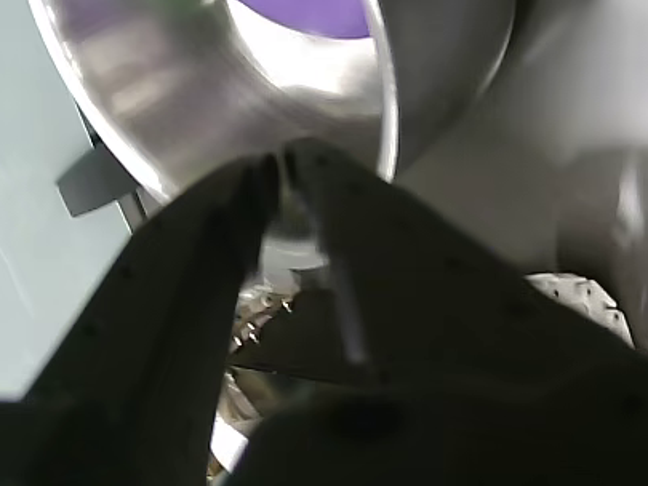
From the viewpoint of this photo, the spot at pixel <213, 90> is 33.3 cm away.
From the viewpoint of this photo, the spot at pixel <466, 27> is 20.4 cm away.
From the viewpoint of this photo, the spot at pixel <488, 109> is 28.7 cm away.
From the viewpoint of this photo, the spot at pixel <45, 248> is 56.5 cm away.
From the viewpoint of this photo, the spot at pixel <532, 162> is 28.7 cm away.
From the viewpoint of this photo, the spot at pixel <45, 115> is 53.1 cm away.
